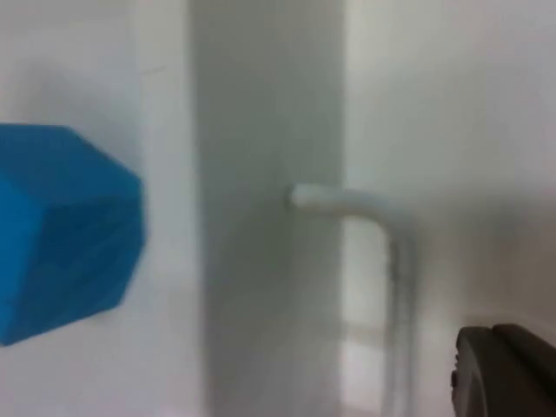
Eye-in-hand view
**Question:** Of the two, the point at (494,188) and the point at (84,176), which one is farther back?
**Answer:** point at (84,176)

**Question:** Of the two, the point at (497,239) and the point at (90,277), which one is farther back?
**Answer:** point at (90,277)

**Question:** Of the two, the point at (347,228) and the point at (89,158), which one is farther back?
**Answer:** point at (89,158)

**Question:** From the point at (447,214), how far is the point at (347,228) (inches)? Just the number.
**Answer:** 1

